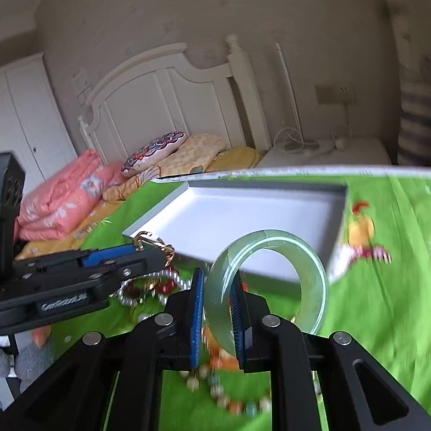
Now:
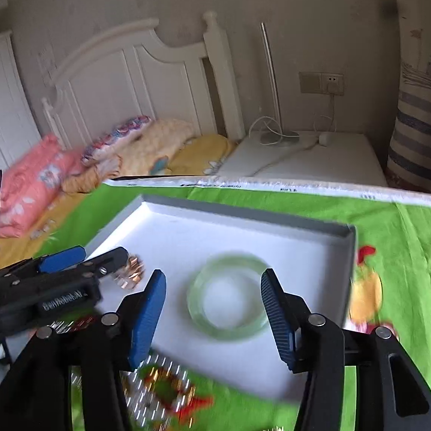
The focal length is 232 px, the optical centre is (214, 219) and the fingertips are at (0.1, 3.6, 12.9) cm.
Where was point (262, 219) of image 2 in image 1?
[281, 188]
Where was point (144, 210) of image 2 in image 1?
[188, 194]
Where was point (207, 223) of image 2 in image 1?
[240, 197]
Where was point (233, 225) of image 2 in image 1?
[260, 196]
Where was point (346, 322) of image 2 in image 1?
[343, 248]
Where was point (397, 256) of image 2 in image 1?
[387, 206]
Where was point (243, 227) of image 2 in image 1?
[267, 197]
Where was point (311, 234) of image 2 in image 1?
[317, 195]
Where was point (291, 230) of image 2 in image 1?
[302, 194]
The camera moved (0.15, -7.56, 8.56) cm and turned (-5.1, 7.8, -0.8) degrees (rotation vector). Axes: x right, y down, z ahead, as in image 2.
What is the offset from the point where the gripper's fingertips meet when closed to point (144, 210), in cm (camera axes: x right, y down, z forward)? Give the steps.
Same point in image 1: (188, 194)
Lens distortion: small
Without the rotation = (188, 194) rotated by (5.1, -7.8, 0.8) degrees = (155, 171)
Disparity in y = 171 − 210 = -39 px
Pixels from centre = 171 − 219 = -48 px
Depth = (focal length × move down − pixels from centre × move ahead) ÷ disparity = (232 × (-7.56) − (-48) × 8.56) ÷ (-39) = (-1753.92 − (-410.88)) ÷ (-39) = -1343.04 ÷ (-39) = 34.4 cm
Right of the camera ≈ -10.7 cm
Down from the camera ≈ -1.3 cm
Offset = (right, down, depth) − fingertips = (-10.7, -1.3, 34.4) − (0.1, 3.6, 12.9) = (-10.8, -4.9, 21.5) cm
Would closing now pinch that exact spot? no
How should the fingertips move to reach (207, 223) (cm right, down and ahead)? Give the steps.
Same point in image 1: (240, 197)
Lens distortion: small
Without the rotation = (240, 197) rotated by (5.1, -7.8, 0.8) degrees = (209, 176)
Disparity in y = 176 − 223 = -47 px
Pixels from centre = 176 − 219 = -43 px
Depth = (focal length × move down − pixels from centre × move ahead) ÷ disparity = (232 × (-7.56) − (-43) × 8.56) ÷ (-47) = (-1753.92 − (-368.08)) ÷ (-47) = -1385.84 ÷ (-47) = 29.5 cm
Right of the camera = (x − centre x) × depth ÷ focal length = (207 − 214) × 29.5 ÷ 232 = -0.9 cm
Down from the camera = (y − centre y) × depth ÷ focal length = (223 − 219) × 29.5 ÷ 232 = 0.5 cm
Offset = (right, down, depth) − fingertips = (-0.9, 0.5, 29.5) − (0.1, 3.6, 12.9) = (-1.0, -3.1, 16.6) cm
Would closing now pinch that exact spot? no
